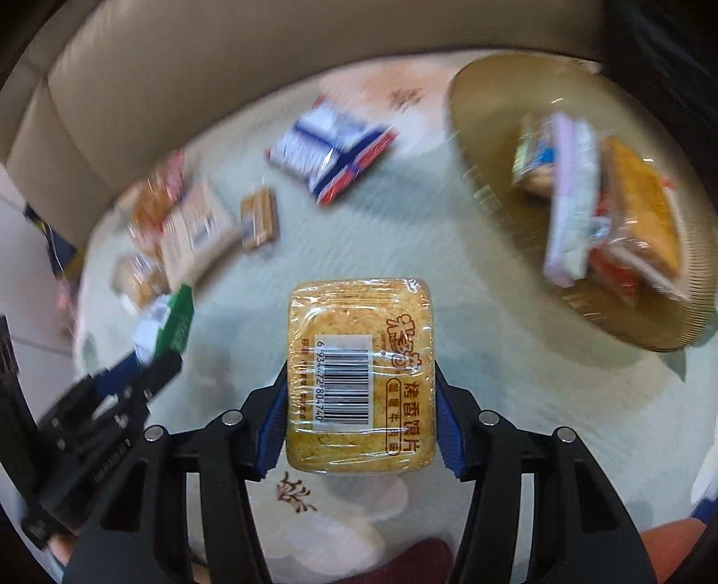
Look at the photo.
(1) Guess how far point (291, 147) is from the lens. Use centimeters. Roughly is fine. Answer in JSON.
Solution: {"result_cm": 23}
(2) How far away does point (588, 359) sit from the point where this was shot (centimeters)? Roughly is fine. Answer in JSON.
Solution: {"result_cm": 14}
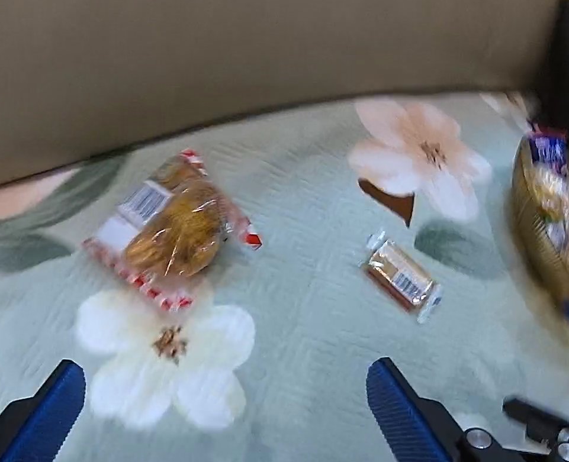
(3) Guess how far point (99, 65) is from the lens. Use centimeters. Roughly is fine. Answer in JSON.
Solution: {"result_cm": 24}
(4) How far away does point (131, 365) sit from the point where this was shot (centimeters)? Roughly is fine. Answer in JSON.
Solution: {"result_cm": 23}
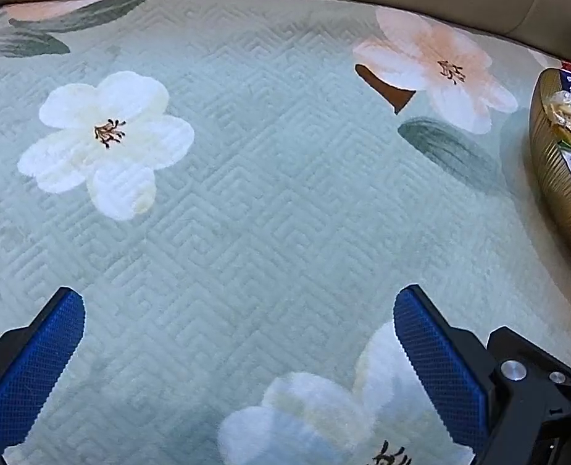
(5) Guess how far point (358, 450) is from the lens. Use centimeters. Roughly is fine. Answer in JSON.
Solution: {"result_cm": 21}
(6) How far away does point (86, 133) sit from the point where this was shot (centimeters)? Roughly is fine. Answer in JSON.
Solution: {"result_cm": 25}
